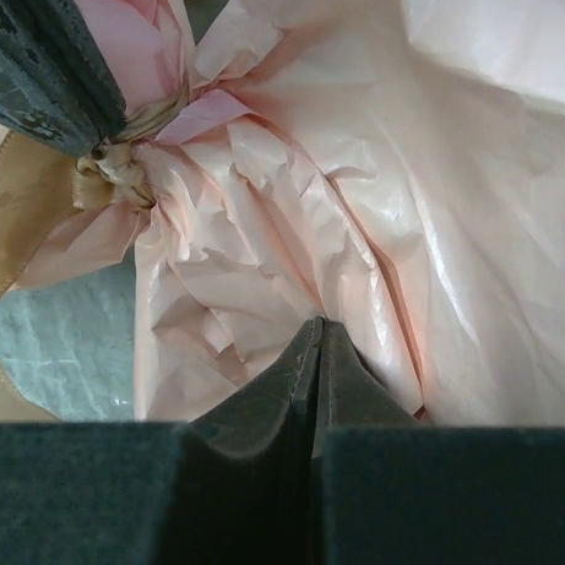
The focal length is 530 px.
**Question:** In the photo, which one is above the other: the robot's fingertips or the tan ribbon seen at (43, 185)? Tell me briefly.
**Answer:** In the photo, the tan ribbon seen at (43, 185) is above the robot's fingertips.

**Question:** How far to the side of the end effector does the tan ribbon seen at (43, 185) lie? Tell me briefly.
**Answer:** Close to 2.3 inches left.

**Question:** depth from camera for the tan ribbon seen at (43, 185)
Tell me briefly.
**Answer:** Roughly 4.5 inches.

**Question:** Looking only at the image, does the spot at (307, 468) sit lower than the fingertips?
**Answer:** Yes.

